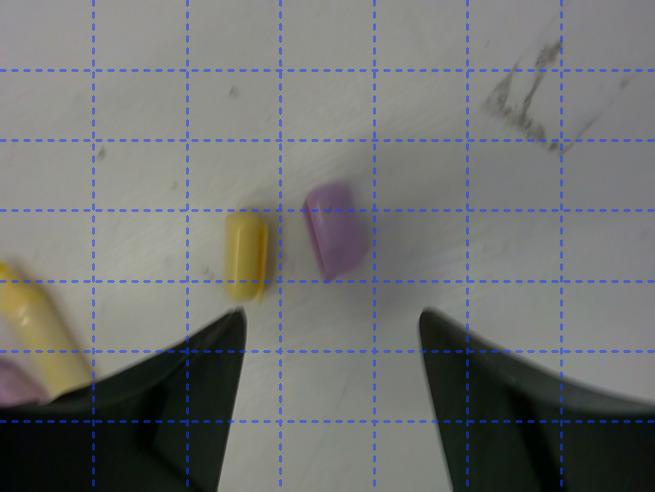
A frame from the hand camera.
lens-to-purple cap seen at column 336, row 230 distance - 0.184m
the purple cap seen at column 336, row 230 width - 0.024m
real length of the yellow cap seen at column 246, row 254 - 0.041m
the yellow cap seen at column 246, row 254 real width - 0.020m
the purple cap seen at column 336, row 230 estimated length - 0.041m
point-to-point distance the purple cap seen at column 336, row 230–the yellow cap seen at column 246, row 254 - 0.043m
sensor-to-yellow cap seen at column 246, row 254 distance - 0.187m
